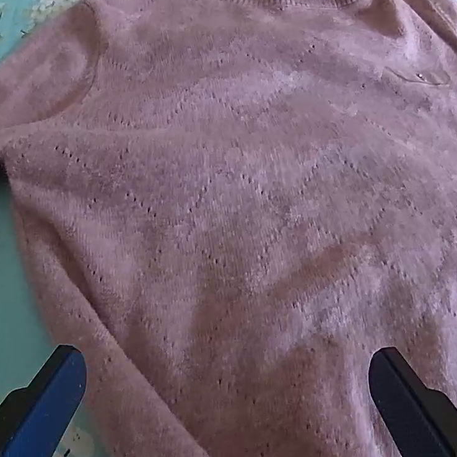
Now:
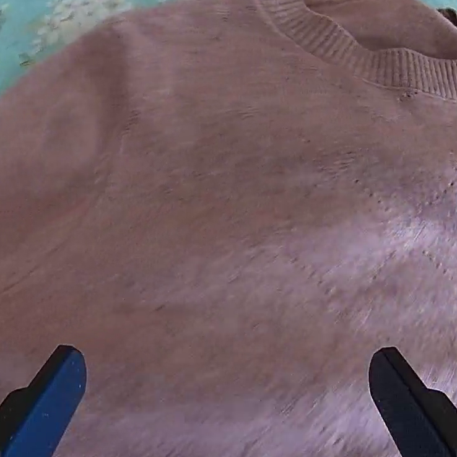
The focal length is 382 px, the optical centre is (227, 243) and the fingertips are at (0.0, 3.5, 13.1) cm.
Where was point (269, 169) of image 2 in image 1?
[193, 55]
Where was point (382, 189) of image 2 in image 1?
[266, 56]
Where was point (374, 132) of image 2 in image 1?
[257, 28]
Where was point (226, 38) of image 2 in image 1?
out of view
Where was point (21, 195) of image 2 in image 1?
[39, 101]
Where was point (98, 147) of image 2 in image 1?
[86, 65]
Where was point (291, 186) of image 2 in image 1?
[206, 62]
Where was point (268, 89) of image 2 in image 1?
[188, 19]
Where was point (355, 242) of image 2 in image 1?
[252, 84]
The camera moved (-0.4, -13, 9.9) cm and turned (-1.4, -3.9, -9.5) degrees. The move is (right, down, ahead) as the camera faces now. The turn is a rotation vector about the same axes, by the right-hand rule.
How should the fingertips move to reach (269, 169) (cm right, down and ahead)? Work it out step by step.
Same point in image 1: (193, 55)
Lens distortion: too large to triangulate
Depth by eye ≈ 19.6 cm
Right of the camera = (x − centre x) × depth / focal length = (269 − 227) × 19.6 / 382 = 2.2 cm
Down from the camera = (y − centre y) × depth / focal length = (169 − 243) × 19.6 / 382 = -3.8 cm
Offset = (right, down, depth) − fingertips = (2.2, -3.8, 19.6) − (0.0, 3.5, 13.1) = (2.2, -7.3, 6.5) cm
Is that point where the fingertips would close? no
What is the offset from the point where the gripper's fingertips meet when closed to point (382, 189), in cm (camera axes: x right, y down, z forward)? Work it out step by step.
Same point in image 1: (266, 56)
Lens distortion: too large to triangulate
Depth by eye ≈ 19.2 cm
Right of the camera ≈ 8.3 cm
Down from the camera ≈ -2.9 cm
Offset = (right, down, depth) − fingertips = (8.3, -2.9, 19.2) − (0.0, 3.5, 13.1) = (8.3, -6.4, 6.1) cm
Is that point where the fingertips would close? no
